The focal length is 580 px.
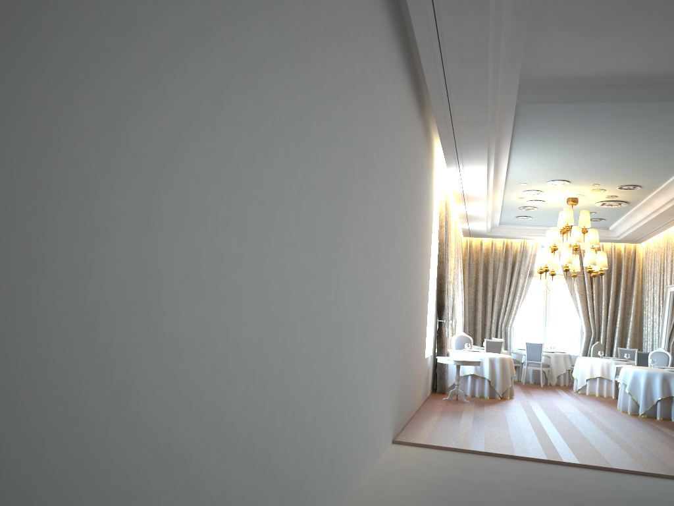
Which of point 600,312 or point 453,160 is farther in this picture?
point 600,312

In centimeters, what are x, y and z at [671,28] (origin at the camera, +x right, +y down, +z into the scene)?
(342, -230, 598)

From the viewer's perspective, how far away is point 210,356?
2157mm

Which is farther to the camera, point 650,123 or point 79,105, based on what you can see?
point 650,123

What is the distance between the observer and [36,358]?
1318 mm

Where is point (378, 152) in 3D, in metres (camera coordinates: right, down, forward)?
(0.36, -0.88, 5.14)

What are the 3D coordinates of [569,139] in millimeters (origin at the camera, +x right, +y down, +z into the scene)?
(3556, -1735, 8920)

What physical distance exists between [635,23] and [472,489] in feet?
15.9

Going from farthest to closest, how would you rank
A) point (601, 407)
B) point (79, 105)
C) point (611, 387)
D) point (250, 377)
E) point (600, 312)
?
point (600, 312)
point (611, 387)
point (601, 407)
point (250, 377)
point (79, 105)

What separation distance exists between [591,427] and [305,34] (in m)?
7.91

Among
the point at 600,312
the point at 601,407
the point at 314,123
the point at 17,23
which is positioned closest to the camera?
the point at 17,23

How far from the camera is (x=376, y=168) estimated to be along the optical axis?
508 cm

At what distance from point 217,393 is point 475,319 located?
16.0 metres

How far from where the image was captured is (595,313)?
16.7m

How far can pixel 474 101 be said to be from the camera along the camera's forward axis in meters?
7.03

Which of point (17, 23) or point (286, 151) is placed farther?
point (286, 151)

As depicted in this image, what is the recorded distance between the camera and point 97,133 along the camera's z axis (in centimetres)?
149

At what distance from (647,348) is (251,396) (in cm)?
1583

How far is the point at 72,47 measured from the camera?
4.54ft

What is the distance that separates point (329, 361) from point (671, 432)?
7.47 meters

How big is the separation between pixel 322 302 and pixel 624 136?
6.94 metres

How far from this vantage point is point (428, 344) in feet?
37.8

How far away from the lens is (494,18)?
520 cm
